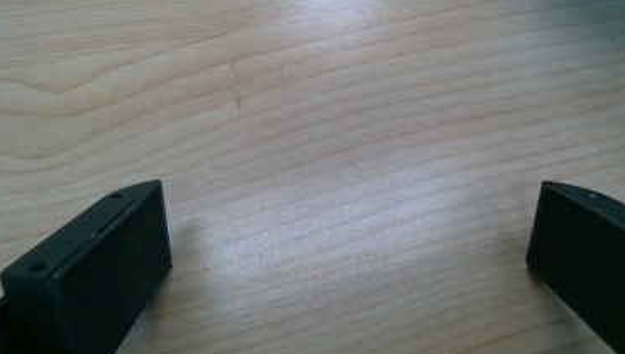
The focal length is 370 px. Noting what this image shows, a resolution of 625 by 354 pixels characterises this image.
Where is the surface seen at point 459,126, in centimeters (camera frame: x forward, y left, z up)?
(11.6, -4.7, 1.6)

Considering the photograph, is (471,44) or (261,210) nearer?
(261,210)

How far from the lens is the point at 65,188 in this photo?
0.351 feet

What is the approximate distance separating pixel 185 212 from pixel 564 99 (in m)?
0.126

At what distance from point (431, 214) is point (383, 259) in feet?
0.063

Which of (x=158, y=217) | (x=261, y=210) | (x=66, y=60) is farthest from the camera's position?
(x=66, y=60)

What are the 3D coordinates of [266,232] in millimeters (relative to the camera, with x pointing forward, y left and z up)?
(102, 13, -15)

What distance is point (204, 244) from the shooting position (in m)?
0.100

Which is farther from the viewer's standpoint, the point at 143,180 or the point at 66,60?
the point at 66,60

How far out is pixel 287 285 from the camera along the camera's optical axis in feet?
0.315

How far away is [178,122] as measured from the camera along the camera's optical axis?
117mm

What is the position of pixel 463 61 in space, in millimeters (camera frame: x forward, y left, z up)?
(127, -53, 40)

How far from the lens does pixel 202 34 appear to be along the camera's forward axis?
13.3 centimetres

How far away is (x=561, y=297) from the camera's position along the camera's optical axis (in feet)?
0.254

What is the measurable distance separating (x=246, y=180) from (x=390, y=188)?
0.138 ft

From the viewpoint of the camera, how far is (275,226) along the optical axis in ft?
0.337

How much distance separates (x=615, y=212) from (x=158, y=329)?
10.3 cm

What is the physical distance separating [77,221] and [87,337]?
0.021 metres

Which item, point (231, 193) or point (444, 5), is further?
point (444, 5)

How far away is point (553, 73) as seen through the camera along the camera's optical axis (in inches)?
4.90

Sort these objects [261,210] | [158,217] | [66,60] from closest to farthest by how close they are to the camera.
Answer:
1. [158,217]
2. [261,210]
3. [66,60]

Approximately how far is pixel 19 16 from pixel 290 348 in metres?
0.155

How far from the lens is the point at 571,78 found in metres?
0.123
